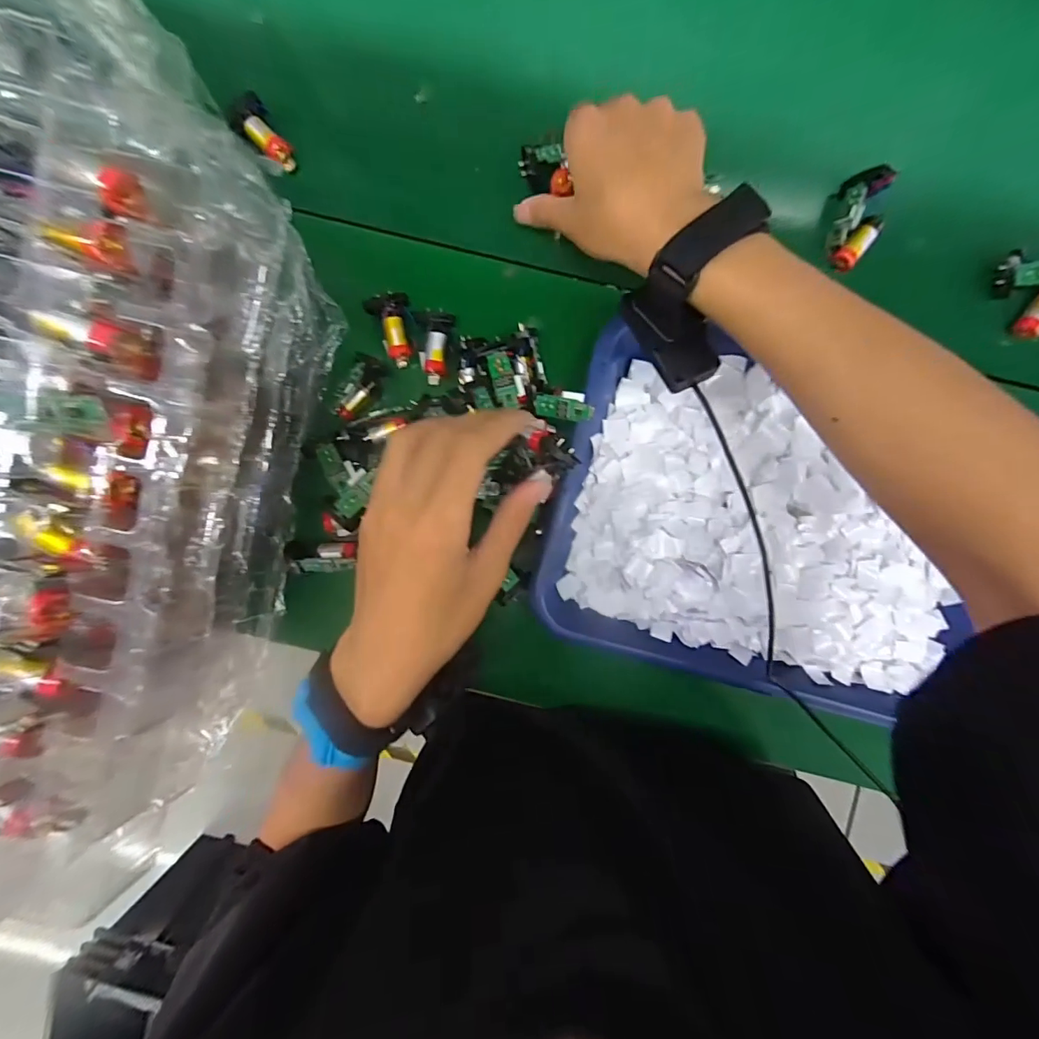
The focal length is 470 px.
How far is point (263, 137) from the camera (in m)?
0.342
